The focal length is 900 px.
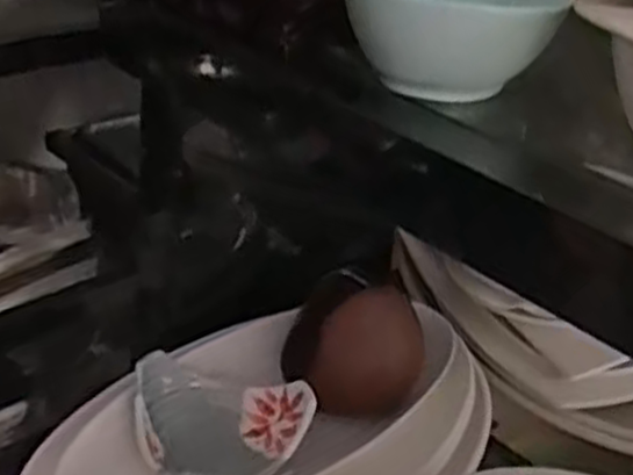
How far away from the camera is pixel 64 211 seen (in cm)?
149.4

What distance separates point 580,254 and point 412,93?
41.3 centimetres

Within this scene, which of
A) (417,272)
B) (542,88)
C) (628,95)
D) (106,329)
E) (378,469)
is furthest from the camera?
(106,329)

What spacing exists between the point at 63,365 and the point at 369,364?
1153 mm

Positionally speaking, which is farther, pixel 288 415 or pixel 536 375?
pixel 536 375

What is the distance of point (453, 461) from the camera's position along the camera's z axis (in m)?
0.67

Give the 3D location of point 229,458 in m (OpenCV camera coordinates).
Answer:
(-0.061, 0.156, 0.645)

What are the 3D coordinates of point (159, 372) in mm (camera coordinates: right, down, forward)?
(-112, 97, 659)

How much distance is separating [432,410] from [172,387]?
19.4 cm

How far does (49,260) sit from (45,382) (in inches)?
12.85

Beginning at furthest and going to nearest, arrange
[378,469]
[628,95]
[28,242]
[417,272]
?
1. [28,242]
2. [417,272]
3. [378,469]
4. [628,95]

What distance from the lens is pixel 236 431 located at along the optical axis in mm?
652

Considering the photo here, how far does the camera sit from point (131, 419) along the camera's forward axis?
0.65 metres

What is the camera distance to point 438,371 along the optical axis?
0.71 m

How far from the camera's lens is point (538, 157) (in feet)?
1.52

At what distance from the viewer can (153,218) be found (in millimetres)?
1323

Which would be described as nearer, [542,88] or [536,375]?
[542,88]

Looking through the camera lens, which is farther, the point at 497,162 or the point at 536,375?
the point at 536,375

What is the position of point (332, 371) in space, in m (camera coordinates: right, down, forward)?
(0.013, 0.103, 0.692)

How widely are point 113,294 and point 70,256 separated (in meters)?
0.11

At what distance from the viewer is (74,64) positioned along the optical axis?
1371 millimetres

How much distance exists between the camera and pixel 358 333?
2.247 ft

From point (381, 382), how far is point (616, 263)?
0.25 metres
